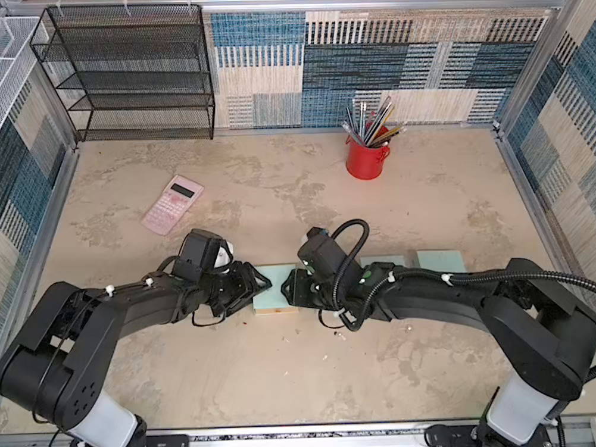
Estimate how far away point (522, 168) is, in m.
1.194
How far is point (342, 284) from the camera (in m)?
0.698
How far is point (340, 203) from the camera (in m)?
1.084
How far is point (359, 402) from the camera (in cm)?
80.5
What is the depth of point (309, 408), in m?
0.803
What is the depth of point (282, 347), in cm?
86.8
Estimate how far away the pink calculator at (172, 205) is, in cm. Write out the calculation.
Edge pixels: (153, 231), (192, 179)
True size ~ 15.6 cm
Size in the image = sqrt((192 - 153)**2 + (231 - 179)**2) = 65 px
Focal length ~ 450 px
Depth = focal length * true size / size in the image = 450 * 15.6 / 65 = 108.0 cm
